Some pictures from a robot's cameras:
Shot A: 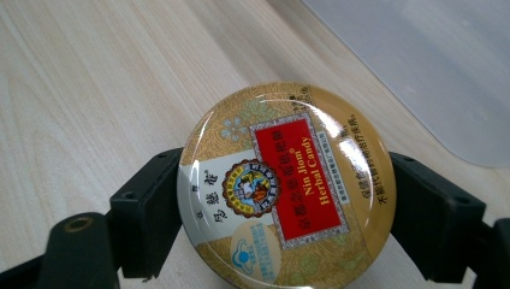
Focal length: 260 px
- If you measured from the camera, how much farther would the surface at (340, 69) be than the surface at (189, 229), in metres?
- 0.083 metres
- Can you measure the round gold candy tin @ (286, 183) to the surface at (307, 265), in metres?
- 0.021 metres
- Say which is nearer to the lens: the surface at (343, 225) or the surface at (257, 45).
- the surface at (343, 225)
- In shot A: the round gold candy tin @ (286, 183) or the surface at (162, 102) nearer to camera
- the round gold candy tin @ (286, 183)
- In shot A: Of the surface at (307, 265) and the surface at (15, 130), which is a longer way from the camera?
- the surface at (15, 130)
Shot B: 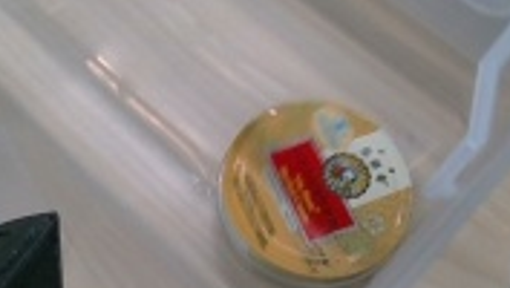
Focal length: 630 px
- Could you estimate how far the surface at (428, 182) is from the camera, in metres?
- 0.264 metres
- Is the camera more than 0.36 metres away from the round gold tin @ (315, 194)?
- no
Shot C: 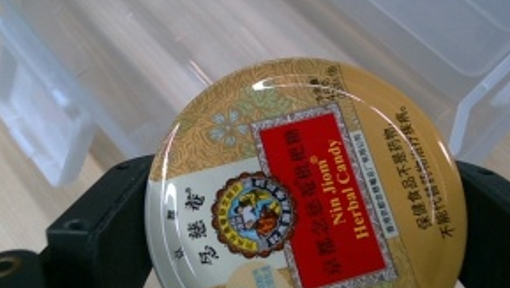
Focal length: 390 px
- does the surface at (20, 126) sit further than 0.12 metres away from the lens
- yes
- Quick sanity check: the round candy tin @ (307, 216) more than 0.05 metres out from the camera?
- yes
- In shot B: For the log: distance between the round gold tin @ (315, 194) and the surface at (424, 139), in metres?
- 0.072 metres
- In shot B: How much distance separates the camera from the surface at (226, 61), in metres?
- 0.286 metres
